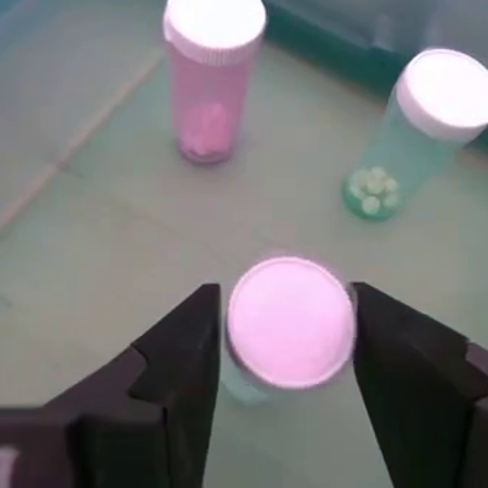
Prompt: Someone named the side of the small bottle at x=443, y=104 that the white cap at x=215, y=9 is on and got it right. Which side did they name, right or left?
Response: Left.

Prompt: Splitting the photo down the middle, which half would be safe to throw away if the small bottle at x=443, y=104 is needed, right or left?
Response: Left.

